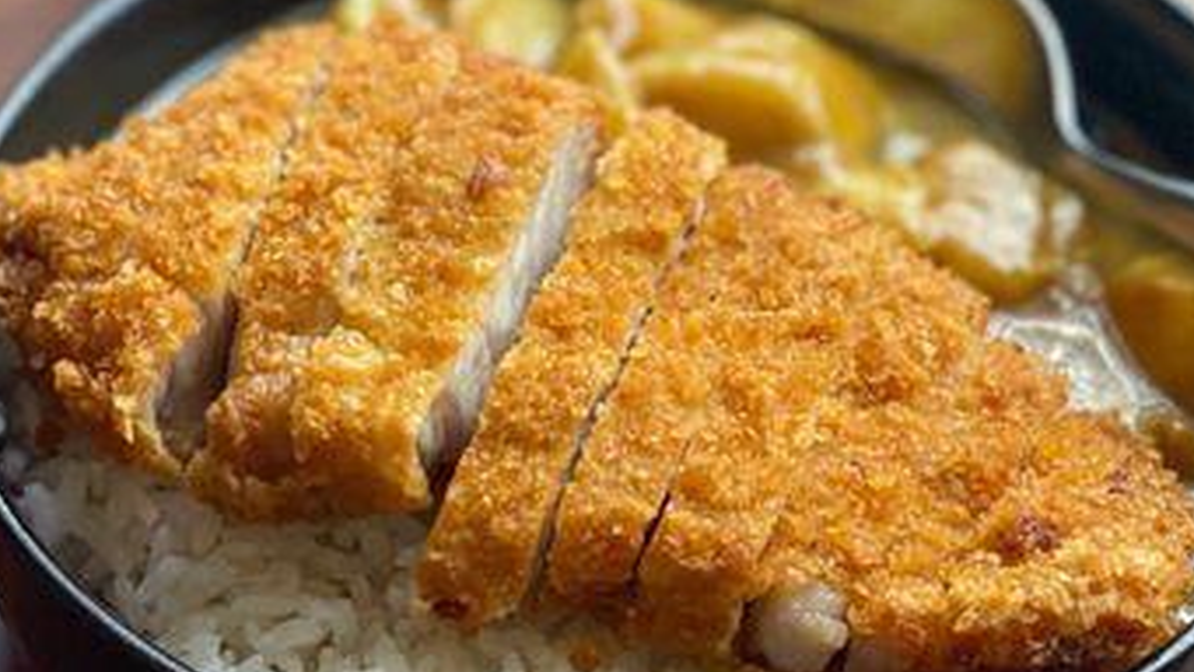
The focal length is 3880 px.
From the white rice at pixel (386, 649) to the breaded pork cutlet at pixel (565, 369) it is 4 centimeters.
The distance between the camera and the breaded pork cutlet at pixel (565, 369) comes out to 49 centimeters.
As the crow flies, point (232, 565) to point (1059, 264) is 13 centimeters.
